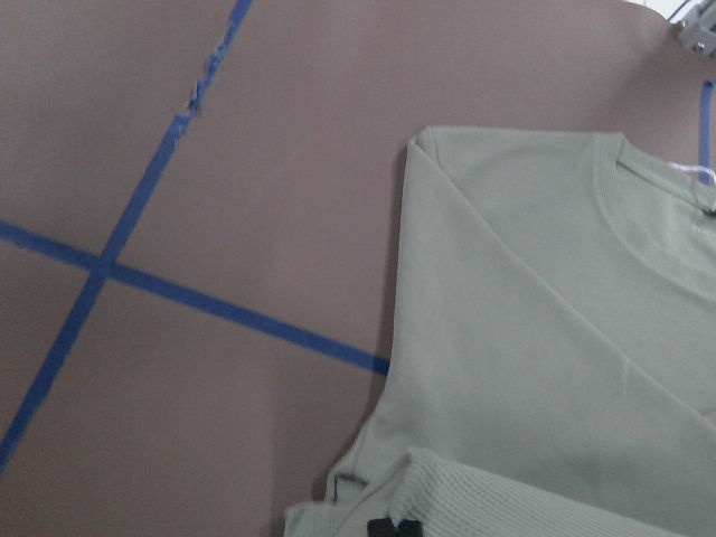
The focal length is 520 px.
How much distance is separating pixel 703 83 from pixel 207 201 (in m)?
0.458

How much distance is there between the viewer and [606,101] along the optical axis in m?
0.443

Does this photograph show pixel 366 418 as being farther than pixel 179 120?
No

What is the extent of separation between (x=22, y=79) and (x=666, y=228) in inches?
18.57

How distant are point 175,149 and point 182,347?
13.3 cm

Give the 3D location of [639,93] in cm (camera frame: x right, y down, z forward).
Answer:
(24.6, -15.6, 45.5)

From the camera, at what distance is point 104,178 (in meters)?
0.323

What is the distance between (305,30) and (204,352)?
259mm

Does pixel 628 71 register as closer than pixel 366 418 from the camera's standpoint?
No

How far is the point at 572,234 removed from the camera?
1.252ft

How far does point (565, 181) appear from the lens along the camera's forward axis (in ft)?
1.312

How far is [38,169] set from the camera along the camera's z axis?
0.316 m

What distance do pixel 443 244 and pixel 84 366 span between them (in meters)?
0.231

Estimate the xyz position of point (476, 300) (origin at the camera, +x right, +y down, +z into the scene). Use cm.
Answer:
(7.8, 1.9, 34.5)

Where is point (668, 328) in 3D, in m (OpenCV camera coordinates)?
(0.220, 0.040, 0.369)

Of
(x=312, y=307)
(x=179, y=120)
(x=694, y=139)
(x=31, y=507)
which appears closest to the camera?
(x=31, y=507)

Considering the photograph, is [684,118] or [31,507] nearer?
[31,507]

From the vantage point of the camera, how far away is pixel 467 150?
391mm

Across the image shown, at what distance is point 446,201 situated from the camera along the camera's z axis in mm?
371

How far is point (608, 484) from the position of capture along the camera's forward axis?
0.316 metres

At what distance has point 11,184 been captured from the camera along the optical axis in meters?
0.310

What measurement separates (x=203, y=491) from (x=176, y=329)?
8.9 centimetres

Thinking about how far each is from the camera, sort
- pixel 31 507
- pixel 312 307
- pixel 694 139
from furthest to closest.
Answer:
pixel 694 139 → pixel 312 307 → pixel 31 507
